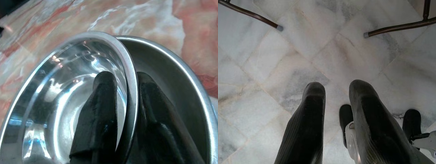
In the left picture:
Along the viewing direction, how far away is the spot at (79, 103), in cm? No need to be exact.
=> I'd estimate 15 centimetres.
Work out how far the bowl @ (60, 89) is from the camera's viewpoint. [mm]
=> 162 millimetres, roughly.
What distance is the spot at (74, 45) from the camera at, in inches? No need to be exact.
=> 5 inches.
